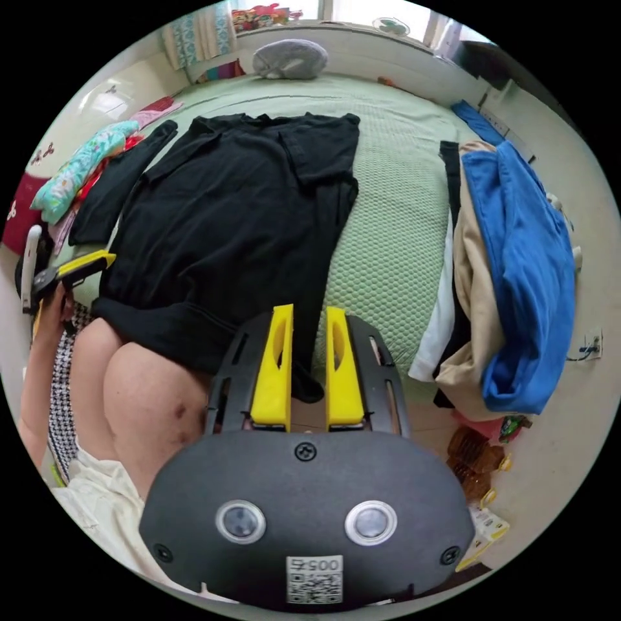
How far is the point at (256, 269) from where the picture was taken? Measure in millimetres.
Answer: Maybe 194 millimetres.
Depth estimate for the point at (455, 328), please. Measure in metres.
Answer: Close to 0.158 metres.
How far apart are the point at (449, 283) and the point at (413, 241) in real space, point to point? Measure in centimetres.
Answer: Approximately 7.3 centimetres.
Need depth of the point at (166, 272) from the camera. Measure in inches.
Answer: Roughly 7.6 inches from the viewpoint.
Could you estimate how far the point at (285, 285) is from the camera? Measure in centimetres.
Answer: 19.2 centimetres, roughly.
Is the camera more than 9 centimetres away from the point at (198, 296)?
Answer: Yes
